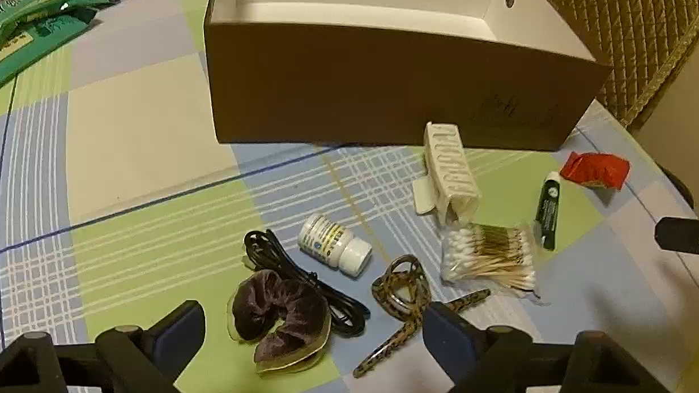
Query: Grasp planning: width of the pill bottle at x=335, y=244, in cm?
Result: roughly 2.8 centimeters
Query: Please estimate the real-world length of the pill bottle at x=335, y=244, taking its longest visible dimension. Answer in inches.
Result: roughly 1.9 inches
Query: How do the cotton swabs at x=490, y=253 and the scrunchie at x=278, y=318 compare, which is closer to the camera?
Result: the scrunchie
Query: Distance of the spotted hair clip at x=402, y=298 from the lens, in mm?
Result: roughly 269 millimeters
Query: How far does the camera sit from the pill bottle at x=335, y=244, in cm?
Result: roughly 27.2 centimeters
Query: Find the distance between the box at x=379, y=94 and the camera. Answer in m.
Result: roughly 0.307 meters
